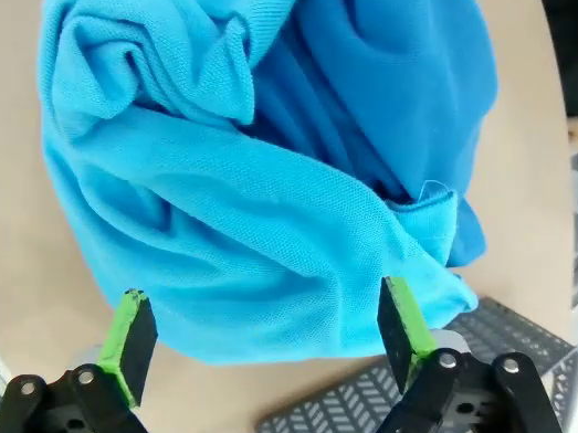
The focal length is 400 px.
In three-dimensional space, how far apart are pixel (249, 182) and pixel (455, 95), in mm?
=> ~89 mm
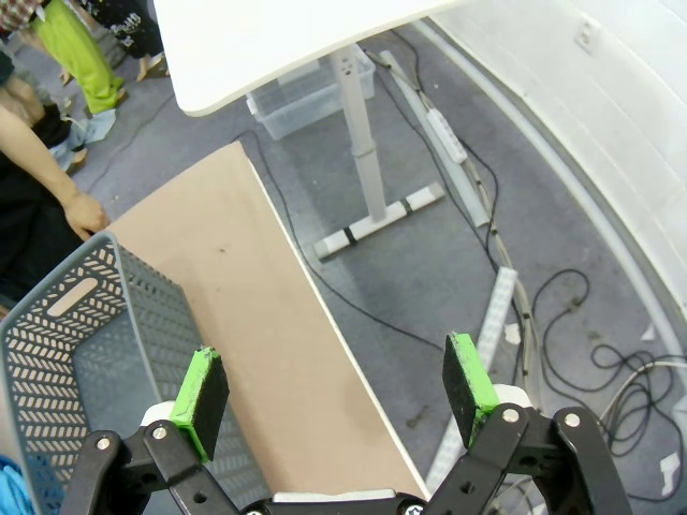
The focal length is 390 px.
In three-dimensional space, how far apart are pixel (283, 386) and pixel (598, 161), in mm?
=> ~1429 mm
